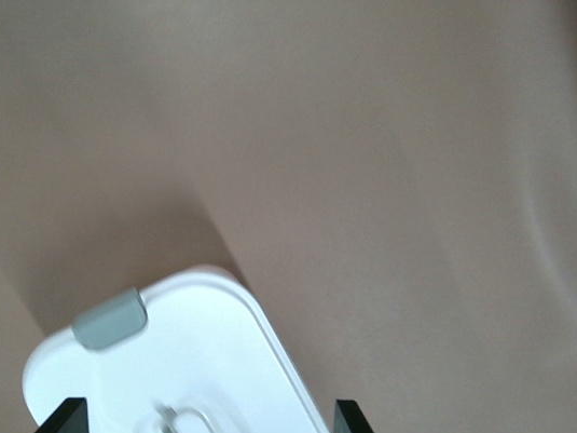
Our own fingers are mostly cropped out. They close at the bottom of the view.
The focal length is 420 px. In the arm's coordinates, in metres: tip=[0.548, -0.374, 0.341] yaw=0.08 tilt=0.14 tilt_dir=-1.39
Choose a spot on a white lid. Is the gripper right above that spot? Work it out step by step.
White lid: at (206, 421)
Where the gripper would land: (221, 286)
Gap right in the picture ~ -0.019 m
Gap up in the picture ~ -0.132 m
Picture right, in the arm's axes = (cos(yaw), sin(yaw)) = (cos(0.08), sin(0.08)) = (0.997, 0.080)
Picture up, in the arm's axes = (-sin(yaw), cos(yaw)) = (-0.080, 0.997)
Move = gap right * picture right + gap up * picture up = -0.019 * (0.997, 0.080) + (-0.132) * (-0.080, 0.997) = (-0.008, -0.133) m
New position = tip + move = (0.548, -0.374) + (-0.008, -0.133) = (0.540, -0.507) m
Length of the move = sqrt((-0.008)**2 + (-0.133)**2) = 0.133 m
Lined up (within 0.02 m)? 0.133 >= 0.02, so no
